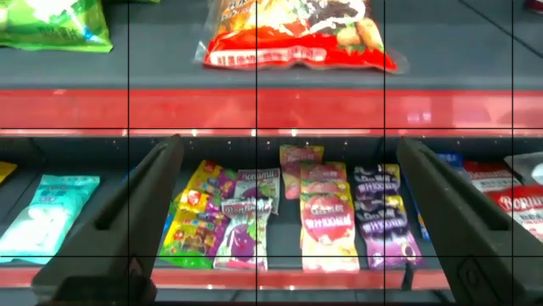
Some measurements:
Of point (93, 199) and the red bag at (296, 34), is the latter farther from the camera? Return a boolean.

false

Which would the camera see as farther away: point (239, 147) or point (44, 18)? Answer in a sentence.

Point (239, 147) is the farther one.

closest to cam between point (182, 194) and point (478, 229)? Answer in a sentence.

Pretty sure it's point (478, 229).

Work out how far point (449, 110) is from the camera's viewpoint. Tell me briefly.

About 28.5cm from the camera.

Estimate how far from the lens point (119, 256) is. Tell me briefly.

7.2cm or so.

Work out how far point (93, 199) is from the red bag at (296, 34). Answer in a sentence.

The distance is about 59.3cm.

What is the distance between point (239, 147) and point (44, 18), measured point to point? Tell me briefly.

Straight line: 43.4cm.

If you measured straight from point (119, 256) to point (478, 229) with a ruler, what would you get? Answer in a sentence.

It's about 9.7cm.

